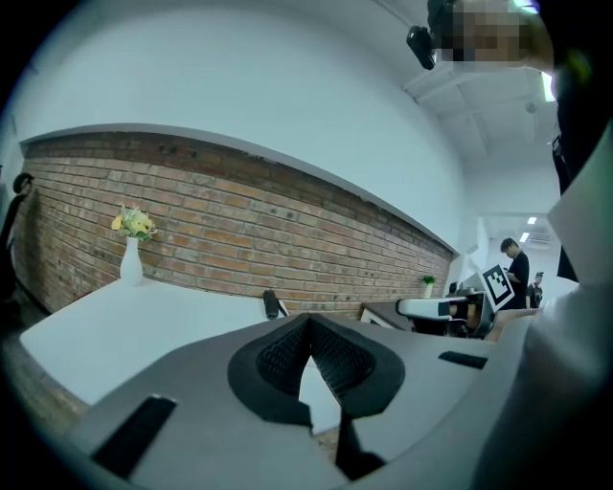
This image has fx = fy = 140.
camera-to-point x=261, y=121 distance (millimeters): 478
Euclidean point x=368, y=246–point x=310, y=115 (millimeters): 827
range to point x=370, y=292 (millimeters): 974
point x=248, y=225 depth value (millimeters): 637
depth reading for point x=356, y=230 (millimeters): 872
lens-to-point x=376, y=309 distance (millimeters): 855
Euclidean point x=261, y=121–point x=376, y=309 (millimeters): 1206
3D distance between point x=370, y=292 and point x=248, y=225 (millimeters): 912
